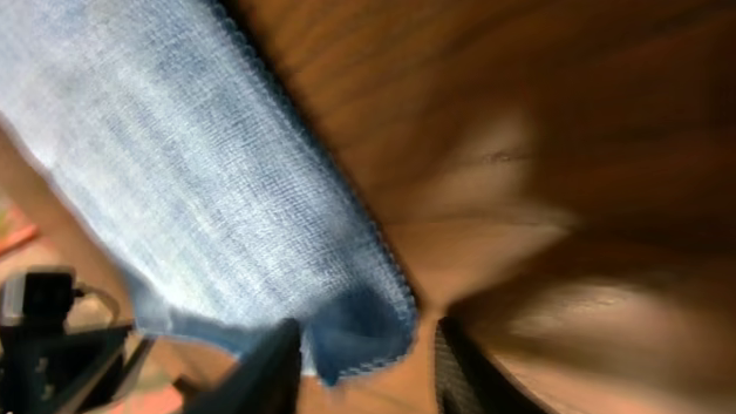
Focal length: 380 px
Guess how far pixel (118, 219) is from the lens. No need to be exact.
22 centimeters
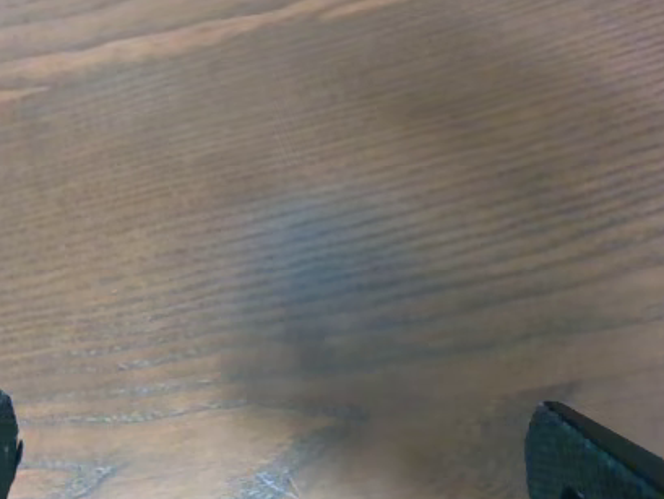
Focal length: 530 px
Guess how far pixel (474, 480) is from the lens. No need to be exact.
18 centimeters
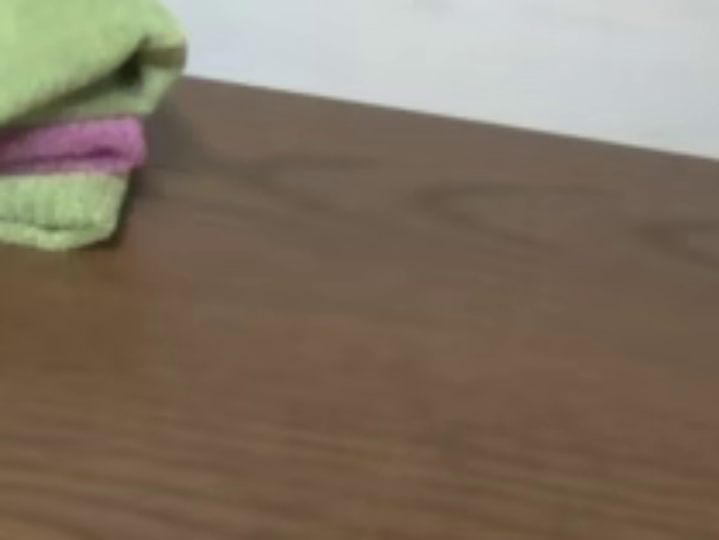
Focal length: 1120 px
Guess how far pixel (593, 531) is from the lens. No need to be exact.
36 centimeters
